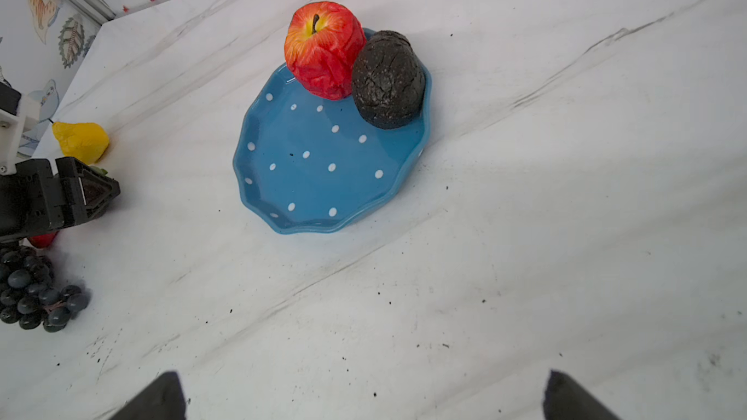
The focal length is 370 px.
1. Suppose the red apple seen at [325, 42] leans over sideways onto the dark round fruit seen at [77, 302]. Which side of the red apple should be propped, left or right, camera's view?
Left.
2. From the camera's angle, does the dark round fruit seen at [77, 302] head right if it's pushed away from the red apple?
No.
